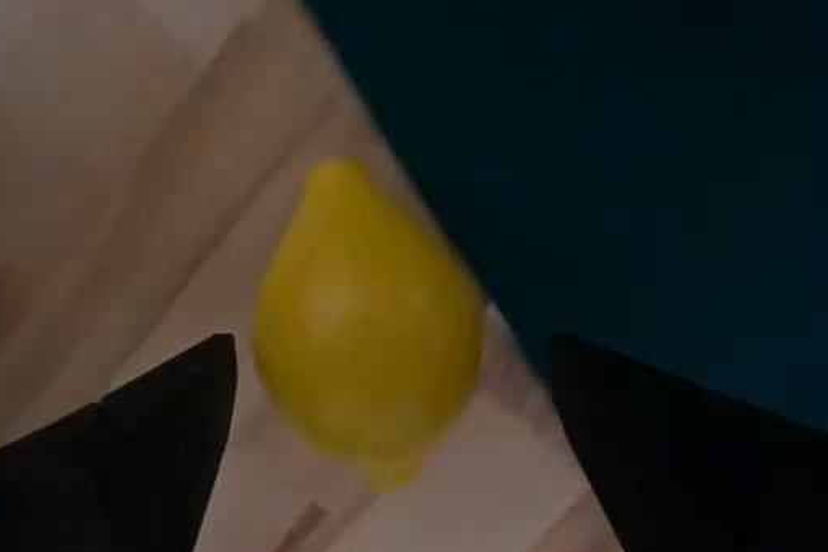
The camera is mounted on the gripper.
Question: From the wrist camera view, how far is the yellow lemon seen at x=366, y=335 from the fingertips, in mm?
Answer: 11 mm

